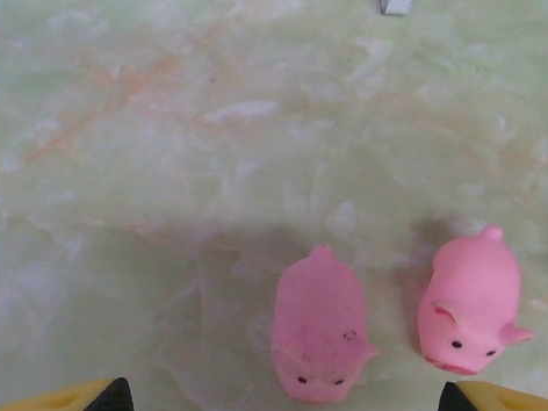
Measure longest side of the pink pigs at pixel (319, 339). Not visible? Then just say none.

Around 4.6 cm, longest side.

Where in the image can you see the table? Not visible? Then just say none.

(85, 128)

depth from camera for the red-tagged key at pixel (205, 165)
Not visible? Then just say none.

none

